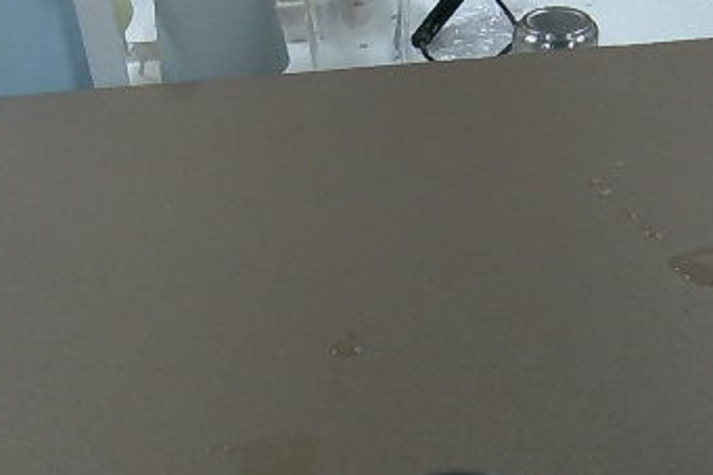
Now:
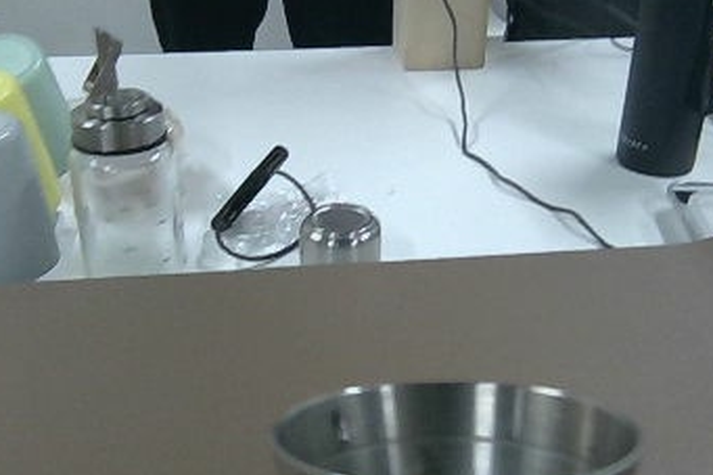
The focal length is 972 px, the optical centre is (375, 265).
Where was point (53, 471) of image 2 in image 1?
[340, 236]
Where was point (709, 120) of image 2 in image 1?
out of view
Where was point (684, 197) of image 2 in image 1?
out of view
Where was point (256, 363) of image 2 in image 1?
[516, 140]
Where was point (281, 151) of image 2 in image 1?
out of view
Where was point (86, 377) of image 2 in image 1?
[350, 156]
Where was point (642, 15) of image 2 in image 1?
out of view
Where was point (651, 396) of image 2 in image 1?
out of view
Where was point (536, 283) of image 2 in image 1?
out of view
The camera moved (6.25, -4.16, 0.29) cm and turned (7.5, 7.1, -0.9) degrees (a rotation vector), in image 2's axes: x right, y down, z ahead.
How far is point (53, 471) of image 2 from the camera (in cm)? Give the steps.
Same point in image 1: (340, 236)
Lens distortion: small
Corrected for the turn = (340, 236) rotated by (-7.5, -7.1, 0.9) degrees = (217, 363)
Parallax in x = 217 - 53 = 164 px
Pixels from centre = 217 - 375 = -158 px
Depth = (focal length * move right - pixels from centre * move ahead) / parallax = (972 * 6.25 - (-158) * 0.29) / 164 = (6075 - (-45.82)) / 164 = 6120.82 / 164 = 37.3 cm
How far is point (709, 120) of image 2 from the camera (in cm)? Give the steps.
Same point in image 1: out of view, so can't triangulate
Depth: about 97.8 cm
